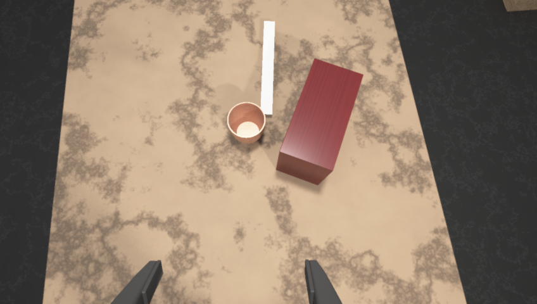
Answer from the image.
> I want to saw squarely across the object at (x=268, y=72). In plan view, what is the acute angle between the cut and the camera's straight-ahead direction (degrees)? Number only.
88
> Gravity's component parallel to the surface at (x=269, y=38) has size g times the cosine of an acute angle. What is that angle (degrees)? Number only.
90
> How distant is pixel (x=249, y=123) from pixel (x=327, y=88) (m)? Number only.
0.13
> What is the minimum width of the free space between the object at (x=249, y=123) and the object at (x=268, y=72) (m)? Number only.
0.01
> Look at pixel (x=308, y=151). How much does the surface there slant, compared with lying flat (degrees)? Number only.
0
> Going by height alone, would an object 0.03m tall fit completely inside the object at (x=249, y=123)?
yes
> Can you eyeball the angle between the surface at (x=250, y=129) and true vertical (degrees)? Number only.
90
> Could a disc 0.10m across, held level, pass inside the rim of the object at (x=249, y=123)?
no
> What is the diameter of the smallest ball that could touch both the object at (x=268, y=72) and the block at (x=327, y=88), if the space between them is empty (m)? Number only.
0.03
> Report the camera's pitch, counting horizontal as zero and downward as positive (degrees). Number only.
74
